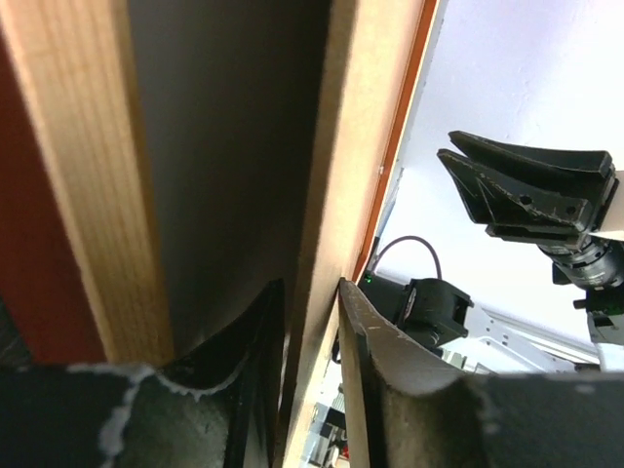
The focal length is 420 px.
Input: Roughly how far is point (x=184, y=379) from point (x=84, y=343) in the actual scene? Reply in plain English.
Output: Looks like 1.7 cm.
Input: Guess how far point (x=403, y=260) is from the lens. Reply in plain English.
Output: Close to 94.7 cm.
Input: Going by depth from the camera, is point (x=620, y=164) the nearer one relative to point (x=577, y=263)? Yes or no?
Output: No.
Input: Of point (x=184, y=379) and point (x=445, y=33), which is a longer way from the camera? Reply in plain English.
Output: The farther one is point (x=445, y=33).
Input: How far is point (x=84, y=343) from me, looking through this camera? Reply in plain English.
Output: It's 6.8 cm away.
